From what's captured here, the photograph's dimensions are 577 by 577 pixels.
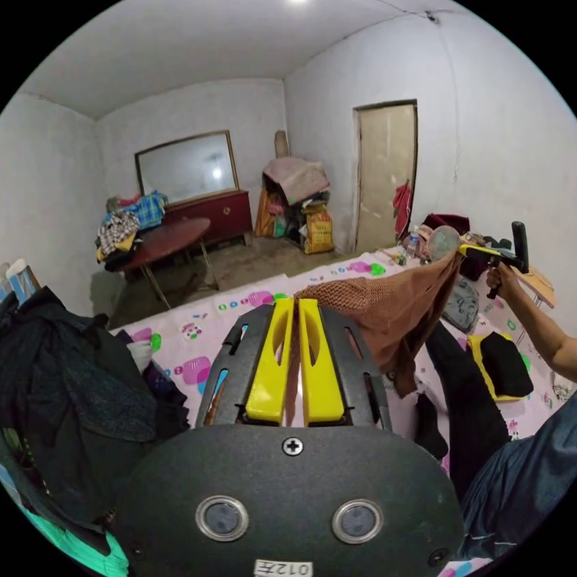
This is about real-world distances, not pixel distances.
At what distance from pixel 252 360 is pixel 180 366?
2.932 feet

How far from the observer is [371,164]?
6.596 ft

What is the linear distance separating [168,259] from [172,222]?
2.932 ft

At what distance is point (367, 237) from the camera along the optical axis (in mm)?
2552

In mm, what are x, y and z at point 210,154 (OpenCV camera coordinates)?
(-1421, -2478, 2902)

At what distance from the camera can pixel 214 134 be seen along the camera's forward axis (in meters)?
2.752

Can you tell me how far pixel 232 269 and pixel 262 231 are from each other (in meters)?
1.205

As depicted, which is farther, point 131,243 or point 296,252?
point 296,252

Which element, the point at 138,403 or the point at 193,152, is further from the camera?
the point at 193,152

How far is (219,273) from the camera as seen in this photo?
112.14 inches

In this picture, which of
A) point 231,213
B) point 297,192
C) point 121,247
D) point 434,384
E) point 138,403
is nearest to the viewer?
point 138,403

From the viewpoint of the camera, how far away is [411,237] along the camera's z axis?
1303 millimetres

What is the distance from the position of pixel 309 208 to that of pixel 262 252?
3.522 ft

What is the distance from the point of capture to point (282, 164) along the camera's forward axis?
282.6cm

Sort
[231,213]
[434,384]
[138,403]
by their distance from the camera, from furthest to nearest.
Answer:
[231,213]
[434,384]
[138,403]

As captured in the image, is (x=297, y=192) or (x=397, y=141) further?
(x=297, y=192)

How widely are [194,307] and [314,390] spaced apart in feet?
3.754

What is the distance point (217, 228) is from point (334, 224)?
1.953m

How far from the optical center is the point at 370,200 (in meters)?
2.268

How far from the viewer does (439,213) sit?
1.432 m

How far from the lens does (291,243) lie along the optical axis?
3.454 metres

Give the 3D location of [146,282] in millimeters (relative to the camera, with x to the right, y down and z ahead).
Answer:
(-2486, -148, 2839)

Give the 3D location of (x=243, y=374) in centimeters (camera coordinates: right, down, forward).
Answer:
(-1.8, 3.5, 7.2)
